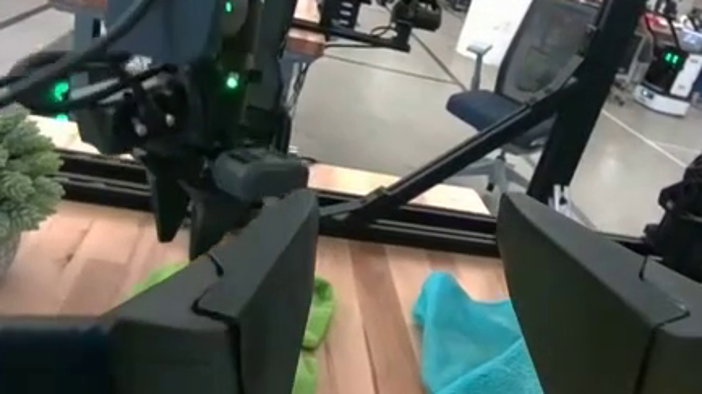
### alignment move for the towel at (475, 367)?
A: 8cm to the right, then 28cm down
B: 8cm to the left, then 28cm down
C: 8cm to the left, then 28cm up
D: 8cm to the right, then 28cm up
A

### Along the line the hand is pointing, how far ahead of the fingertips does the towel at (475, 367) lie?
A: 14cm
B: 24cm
B

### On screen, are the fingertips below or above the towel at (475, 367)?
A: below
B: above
B

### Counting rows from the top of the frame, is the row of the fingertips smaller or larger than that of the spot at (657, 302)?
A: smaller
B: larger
A

